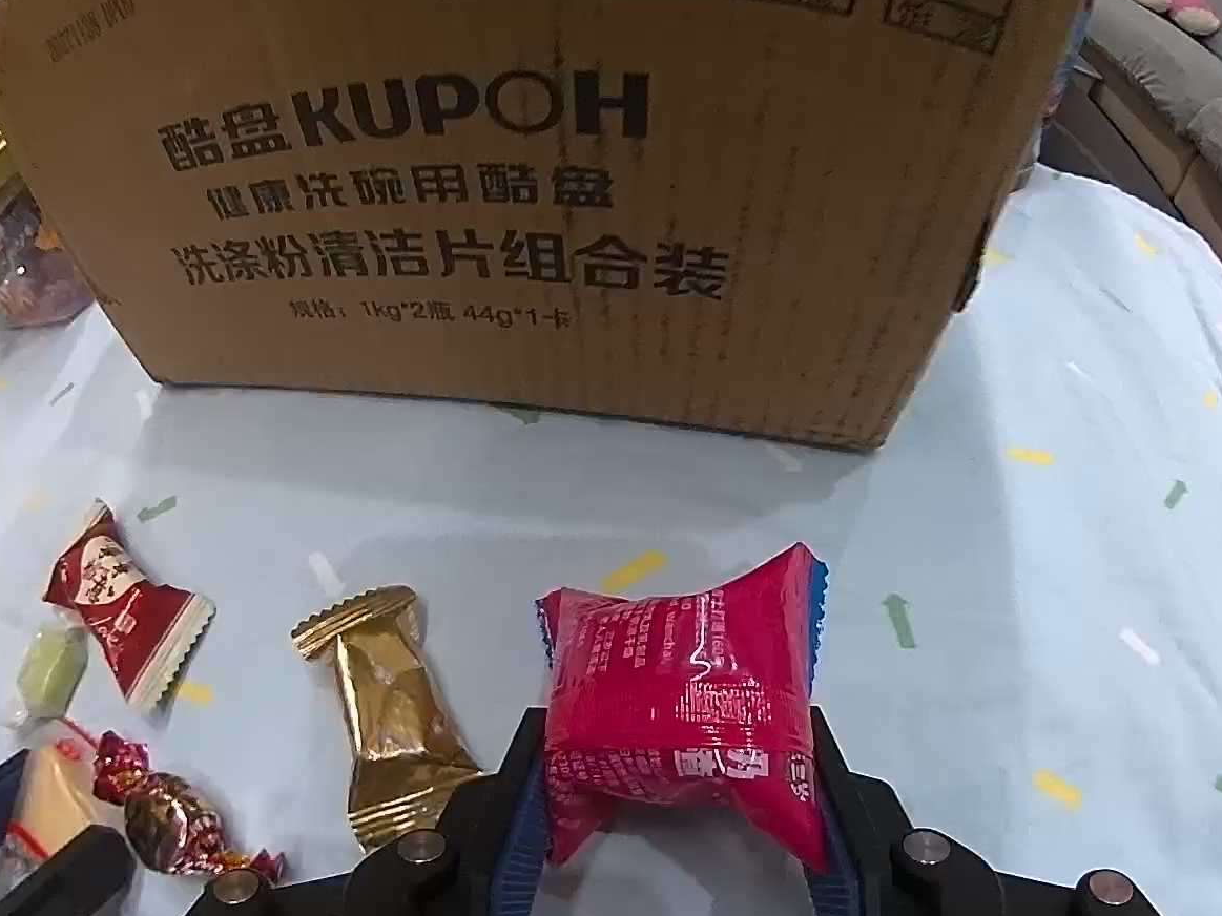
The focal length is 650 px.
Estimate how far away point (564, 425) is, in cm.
16.3
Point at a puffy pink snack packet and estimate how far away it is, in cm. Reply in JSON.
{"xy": [676, 696], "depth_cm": 9.5}
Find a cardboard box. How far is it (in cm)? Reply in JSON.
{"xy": [670, 123], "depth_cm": 8.6}
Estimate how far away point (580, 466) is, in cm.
15.8
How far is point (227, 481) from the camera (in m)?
0.153
